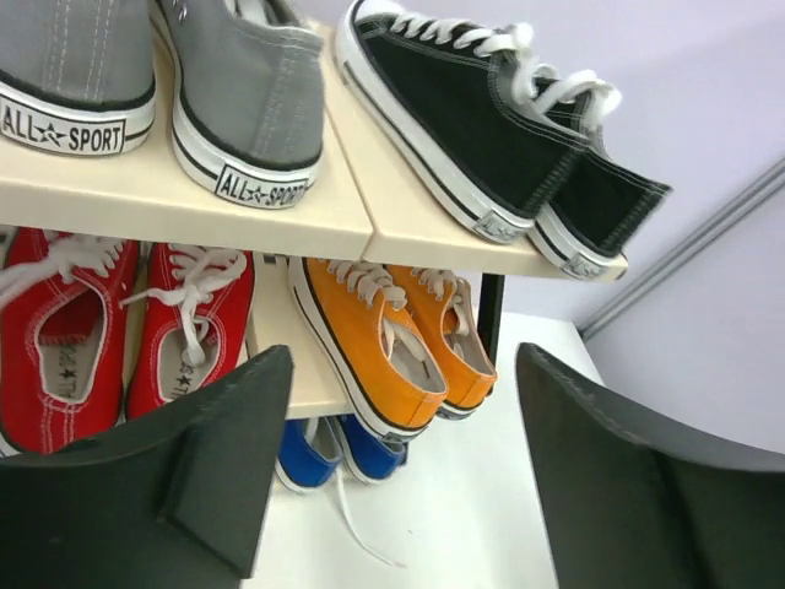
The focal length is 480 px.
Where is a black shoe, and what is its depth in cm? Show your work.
Pixel: (437, 82)
Edges: (399, 148), (527, 48)
Apparent size = √((527 - 399)² + (148 - 48)²) = 162 px
Physical size ≈ 10.0 cm
Depth = focal length · physical size / apparent size = 480 · 10.0 / 162 = 29.6 cm
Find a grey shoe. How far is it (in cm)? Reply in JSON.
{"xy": [77, 82], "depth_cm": 16.7}
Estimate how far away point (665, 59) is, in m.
0.617
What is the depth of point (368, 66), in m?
0.333
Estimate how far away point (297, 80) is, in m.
0.186
